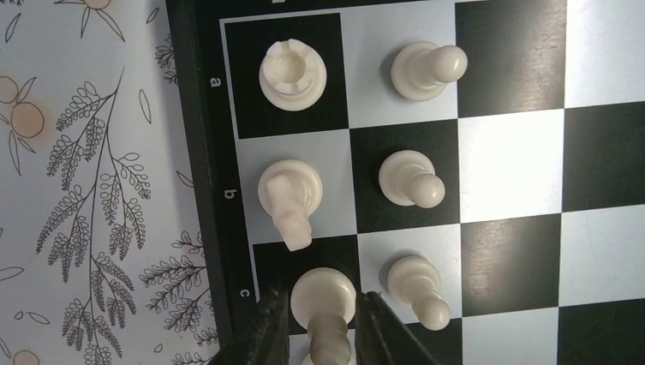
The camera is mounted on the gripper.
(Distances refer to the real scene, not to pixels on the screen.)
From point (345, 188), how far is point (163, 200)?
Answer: 6.3 cm
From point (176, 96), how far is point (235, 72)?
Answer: 2.8 cm
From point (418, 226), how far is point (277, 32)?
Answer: 7.0 cm
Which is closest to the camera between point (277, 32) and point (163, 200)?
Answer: point (277, 32)
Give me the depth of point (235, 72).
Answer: 10.2 cm
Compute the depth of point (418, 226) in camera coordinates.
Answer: 11.3 cm
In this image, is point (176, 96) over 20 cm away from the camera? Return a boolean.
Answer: false
